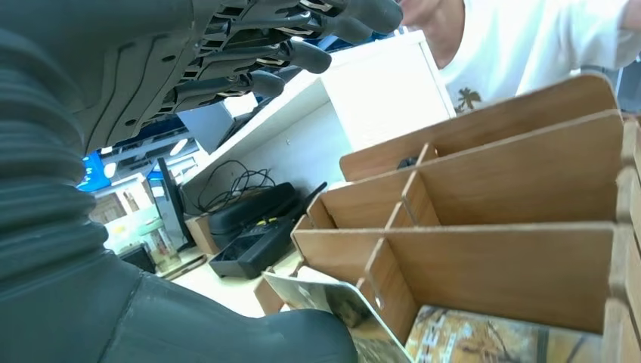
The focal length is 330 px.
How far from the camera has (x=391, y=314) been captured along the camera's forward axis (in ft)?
0.49

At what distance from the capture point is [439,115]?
41.7 cm

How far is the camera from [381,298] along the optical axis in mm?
146
